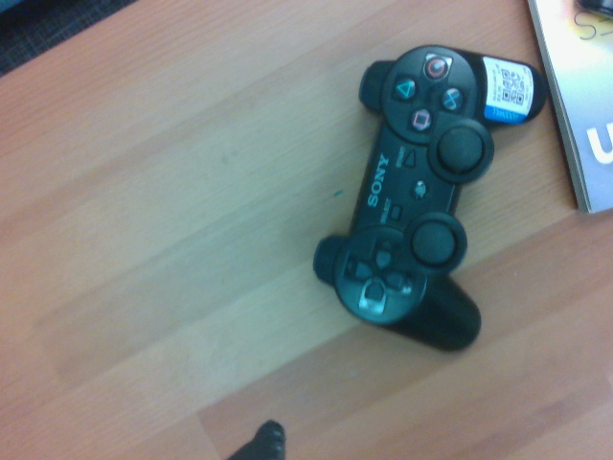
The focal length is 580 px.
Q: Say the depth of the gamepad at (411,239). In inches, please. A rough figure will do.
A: 10 in
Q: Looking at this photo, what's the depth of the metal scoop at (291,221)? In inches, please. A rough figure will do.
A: Not in frame
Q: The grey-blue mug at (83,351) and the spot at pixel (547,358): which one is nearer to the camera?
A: No grey-blue mug in view
